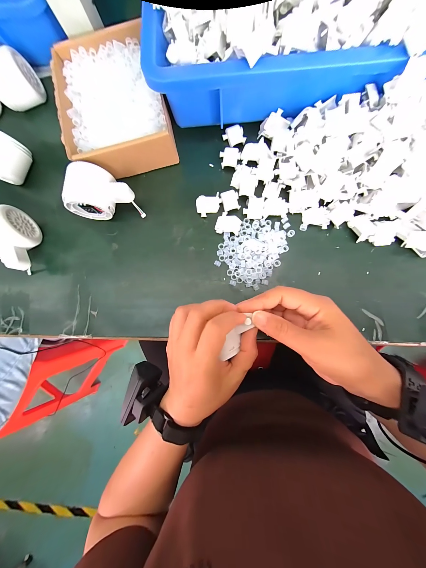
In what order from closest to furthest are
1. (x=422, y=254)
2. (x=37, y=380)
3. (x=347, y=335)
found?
1. (x=347, y=335)
2. (x=422, y=254)
3. (x=37, y=380)

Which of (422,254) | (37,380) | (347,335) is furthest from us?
(37,380)

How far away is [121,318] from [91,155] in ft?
0.699

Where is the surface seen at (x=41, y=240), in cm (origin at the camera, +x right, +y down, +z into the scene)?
(-25.4, -6.5, 28.5)

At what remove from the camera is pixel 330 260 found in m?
0.258

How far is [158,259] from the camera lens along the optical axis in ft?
0.901

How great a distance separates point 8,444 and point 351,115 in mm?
1811

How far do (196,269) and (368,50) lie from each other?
29.0 cm

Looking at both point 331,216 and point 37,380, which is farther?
point 37,380

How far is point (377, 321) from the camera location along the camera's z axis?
0.802 feet

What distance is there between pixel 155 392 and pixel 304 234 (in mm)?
278

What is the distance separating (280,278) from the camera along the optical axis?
0.855 ft

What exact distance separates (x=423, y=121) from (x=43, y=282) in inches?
20.30

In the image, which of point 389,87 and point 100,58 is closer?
point 389,87

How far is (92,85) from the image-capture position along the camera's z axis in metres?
0.266

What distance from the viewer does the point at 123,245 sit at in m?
0.279

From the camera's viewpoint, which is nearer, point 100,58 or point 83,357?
point 100,58

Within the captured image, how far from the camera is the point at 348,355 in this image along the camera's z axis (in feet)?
0.549

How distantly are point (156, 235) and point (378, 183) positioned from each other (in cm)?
28.3

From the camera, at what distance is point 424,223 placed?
9.38 inches

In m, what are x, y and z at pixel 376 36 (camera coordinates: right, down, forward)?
(0.160, -0.242, 0.188)

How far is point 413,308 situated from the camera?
0.801 ft

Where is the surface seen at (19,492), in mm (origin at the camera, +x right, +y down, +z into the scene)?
(-1015, 1088, 1006)
